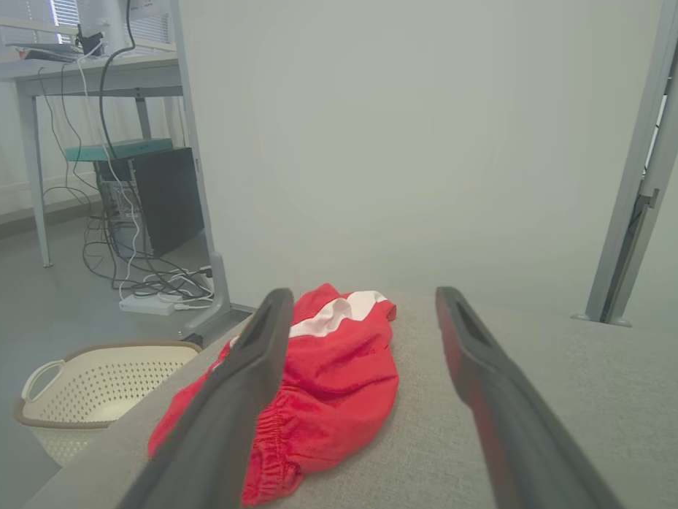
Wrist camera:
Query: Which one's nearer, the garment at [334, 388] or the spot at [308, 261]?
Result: The garment at [334, 388]
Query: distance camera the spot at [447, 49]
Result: About 65.1 cm
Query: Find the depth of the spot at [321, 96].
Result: About 78.9 cm
